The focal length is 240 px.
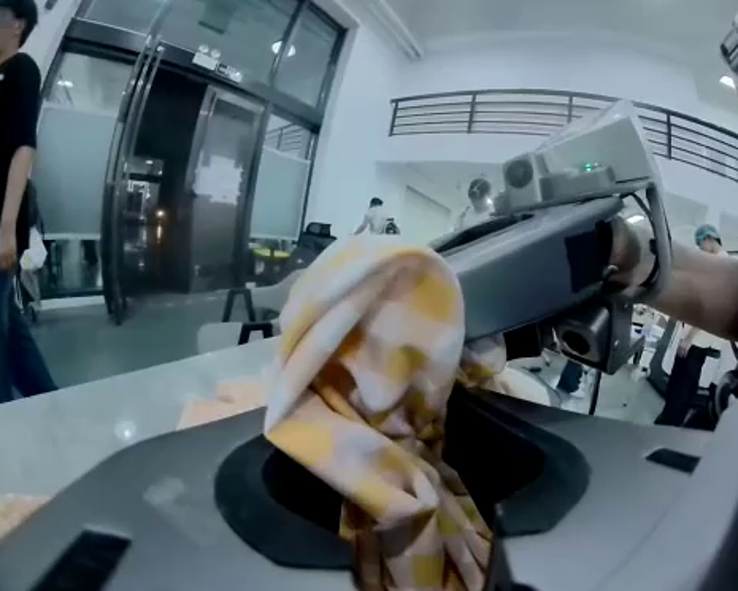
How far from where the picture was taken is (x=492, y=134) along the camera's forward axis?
8.958ft

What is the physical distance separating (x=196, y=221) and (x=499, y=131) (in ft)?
13.710

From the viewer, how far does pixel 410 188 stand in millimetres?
4894

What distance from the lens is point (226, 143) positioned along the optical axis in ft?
7.594

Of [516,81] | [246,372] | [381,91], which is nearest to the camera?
[246,372]

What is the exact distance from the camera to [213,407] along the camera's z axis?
34.5cm

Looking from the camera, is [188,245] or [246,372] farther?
[188,245]

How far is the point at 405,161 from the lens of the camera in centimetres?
360.6

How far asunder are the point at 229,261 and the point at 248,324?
241.4cm

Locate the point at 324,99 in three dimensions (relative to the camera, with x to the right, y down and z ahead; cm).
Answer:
(-75.9, -297.3, 299.7)

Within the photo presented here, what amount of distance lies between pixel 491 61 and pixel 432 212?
11.923 feet

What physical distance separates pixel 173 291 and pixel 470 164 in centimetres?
428.3

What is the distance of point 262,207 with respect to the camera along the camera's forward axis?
9.884ft

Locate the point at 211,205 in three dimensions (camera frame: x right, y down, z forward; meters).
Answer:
(-1.855, -1.003, 2.465)

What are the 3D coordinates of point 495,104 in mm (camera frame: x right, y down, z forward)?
(1843, -2860, 2631)

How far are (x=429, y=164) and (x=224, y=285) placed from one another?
3.573 m

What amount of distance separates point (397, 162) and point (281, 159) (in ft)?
6.387

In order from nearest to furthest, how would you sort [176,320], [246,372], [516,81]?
[246,372], [176,320], [516,81]

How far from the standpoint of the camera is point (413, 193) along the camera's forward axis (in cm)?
500.4

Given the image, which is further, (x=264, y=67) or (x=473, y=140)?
(x=473, y=140)

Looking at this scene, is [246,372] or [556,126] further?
[556,126]

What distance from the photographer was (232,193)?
2.605 m

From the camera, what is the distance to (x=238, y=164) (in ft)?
8.305
